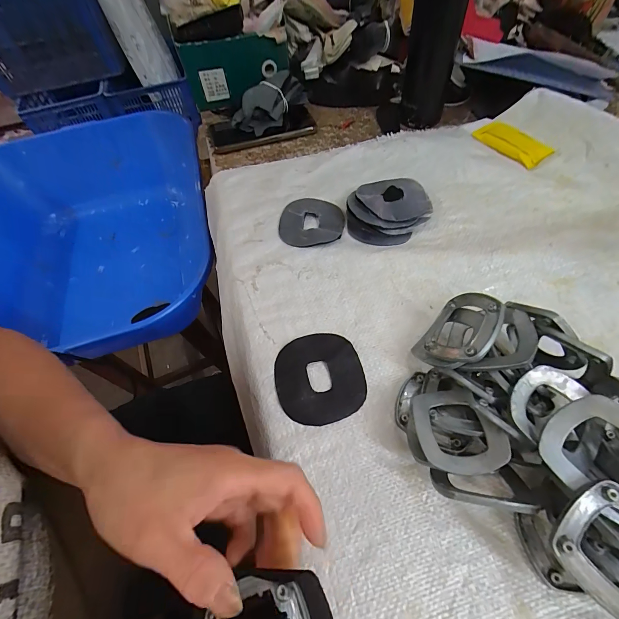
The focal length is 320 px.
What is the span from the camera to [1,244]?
68.0 centimetres

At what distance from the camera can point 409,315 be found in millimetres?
316

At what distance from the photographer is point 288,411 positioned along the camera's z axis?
0.269 meters

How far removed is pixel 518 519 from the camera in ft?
0.722

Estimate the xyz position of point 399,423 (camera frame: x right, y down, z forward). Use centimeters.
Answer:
(7.2, 9.2, 25.8)

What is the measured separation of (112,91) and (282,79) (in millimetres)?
1305

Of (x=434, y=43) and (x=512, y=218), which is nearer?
(x=512, y=218)

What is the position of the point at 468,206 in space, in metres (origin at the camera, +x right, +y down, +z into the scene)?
(0.198, -0.128, 0.397)

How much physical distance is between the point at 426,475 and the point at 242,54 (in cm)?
63.0

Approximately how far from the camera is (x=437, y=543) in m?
0.218

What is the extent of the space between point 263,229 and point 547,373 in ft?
1.022

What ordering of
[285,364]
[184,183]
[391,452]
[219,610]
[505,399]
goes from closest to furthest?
[219,610] < [505,399] < [391,452] < [285,364] < [184,183]

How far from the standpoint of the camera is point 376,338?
11.96 inches

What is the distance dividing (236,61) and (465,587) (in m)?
0.703

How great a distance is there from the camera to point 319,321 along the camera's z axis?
31.5 cm

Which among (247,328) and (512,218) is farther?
(512,218)

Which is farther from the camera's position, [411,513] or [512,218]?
[512,218]

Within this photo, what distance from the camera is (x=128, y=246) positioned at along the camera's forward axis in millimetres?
775

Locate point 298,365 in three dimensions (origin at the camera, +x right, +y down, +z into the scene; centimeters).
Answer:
(-1.0, 5.0, 28.9)

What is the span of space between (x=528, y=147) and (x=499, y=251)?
212 mm

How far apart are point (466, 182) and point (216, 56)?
1.409ft

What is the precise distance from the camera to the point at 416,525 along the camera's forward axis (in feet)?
0.734

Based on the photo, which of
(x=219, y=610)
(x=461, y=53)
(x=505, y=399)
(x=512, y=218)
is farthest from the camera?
(x=461, y=53)
